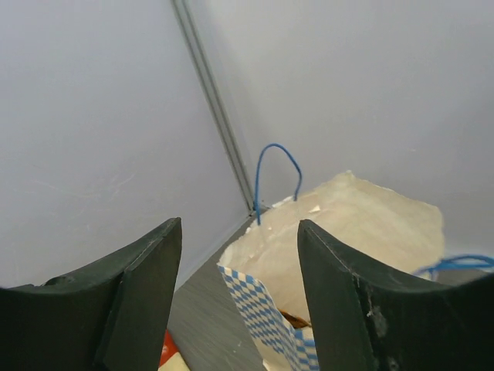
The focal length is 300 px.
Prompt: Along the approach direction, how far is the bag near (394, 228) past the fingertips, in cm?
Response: Still 17 cm.

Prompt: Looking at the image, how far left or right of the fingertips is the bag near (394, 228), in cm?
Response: Probably 24 cm right.

